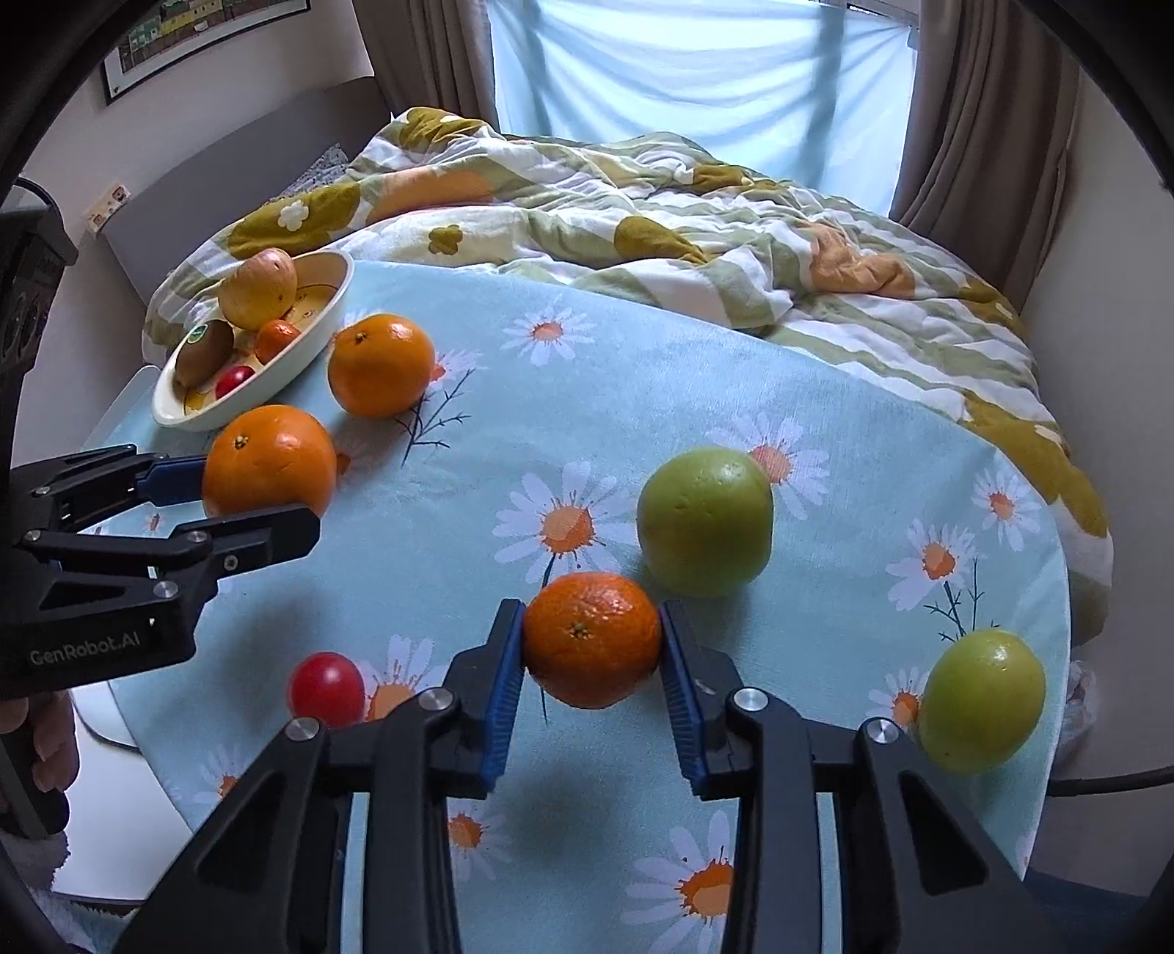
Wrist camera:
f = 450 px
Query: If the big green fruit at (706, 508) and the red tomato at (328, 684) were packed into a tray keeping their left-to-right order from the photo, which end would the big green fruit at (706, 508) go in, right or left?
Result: Right.
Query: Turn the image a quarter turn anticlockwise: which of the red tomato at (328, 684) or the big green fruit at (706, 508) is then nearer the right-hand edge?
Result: The red tomato.
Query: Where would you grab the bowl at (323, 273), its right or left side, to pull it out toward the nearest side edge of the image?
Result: Left.
